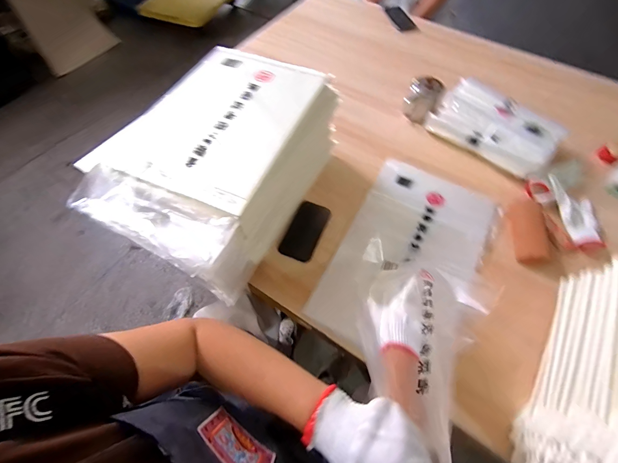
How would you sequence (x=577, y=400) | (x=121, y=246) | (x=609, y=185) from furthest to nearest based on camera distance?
1. (x=121, y=246)
2. (x=609, y=185)
3. (x=577, y=400)

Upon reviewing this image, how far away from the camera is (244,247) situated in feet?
1.821

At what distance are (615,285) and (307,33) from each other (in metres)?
1.210

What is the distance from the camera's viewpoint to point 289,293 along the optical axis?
663mm

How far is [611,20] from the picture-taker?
155.9cm

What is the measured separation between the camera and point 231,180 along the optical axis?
50.8cm

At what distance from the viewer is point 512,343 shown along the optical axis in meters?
0.579

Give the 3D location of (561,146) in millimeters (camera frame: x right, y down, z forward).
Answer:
(675, -228, 830)

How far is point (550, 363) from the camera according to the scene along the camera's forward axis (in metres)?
0.564

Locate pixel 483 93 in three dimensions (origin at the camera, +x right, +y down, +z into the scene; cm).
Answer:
(46.4, -36.9, 82.5)

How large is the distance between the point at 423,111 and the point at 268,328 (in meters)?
0.723

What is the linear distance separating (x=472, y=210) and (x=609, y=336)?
35.6 cm

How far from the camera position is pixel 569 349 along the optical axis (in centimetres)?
53.6

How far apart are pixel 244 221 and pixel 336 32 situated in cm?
109.0

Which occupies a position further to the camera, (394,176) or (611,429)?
(394,176)

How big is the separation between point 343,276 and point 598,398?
0.422 m

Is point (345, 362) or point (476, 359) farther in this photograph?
point (345, 362)

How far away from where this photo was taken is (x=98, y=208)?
505mm

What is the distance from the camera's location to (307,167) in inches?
26.94

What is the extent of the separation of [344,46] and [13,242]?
1.894 metres

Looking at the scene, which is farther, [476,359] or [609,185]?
[609,185]

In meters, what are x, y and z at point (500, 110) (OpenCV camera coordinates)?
(0.494, -0.314, 0.800)

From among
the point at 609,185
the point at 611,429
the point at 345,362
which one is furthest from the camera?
the point at 345,362
